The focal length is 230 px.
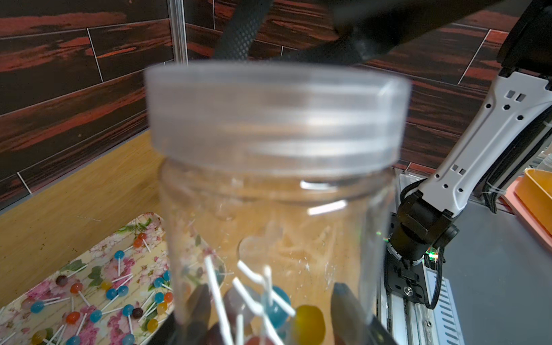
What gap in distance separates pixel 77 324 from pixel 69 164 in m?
0.37

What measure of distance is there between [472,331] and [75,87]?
0.88 meters

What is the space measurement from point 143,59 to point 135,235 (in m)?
0.47

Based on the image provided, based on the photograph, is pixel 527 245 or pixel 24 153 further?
pixel 527 245

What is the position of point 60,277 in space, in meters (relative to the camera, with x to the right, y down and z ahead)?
(-0.336, 0.154, 0.340)

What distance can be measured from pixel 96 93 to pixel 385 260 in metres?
0.73

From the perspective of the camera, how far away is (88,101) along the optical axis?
51.1cm

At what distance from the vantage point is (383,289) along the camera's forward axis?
16.48 inches

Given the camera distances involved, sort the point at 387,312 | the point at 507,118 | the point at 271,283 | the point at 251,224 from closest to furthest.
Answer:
the point at 271,283, the point at 251,224, the point at 507,118, the point at 387,312

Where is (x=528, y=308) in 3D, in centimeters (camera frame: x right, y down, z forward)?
(46.3, 23.3, 43.6)

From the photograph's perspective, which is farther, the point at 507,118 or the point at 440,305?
the point at 440,305

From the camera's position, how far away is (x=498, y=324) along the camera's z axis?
0.40 m

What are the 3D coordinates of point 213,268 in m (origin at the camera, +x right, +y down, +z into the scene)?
(-0.019, 0.027, 0.067)

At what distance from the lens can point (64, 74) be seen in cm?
45.0

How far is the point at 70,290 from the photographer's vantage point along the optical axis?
0.33m

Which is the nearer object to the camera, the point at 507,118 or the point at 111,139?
the point at 507,118

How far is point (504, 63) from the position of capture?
11.61 inches

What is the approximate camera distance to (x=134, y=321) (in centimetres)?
31.7

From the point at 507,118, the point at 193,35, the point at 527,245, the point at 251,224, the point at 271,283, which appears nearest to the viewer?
the point at 271,283

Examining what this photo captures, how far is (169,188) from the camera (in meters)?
0.10

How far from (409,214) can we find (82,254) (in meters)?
0.56

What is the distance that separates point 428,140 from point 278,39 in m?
0.50

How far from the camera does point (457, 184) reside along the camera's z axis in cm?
35.4
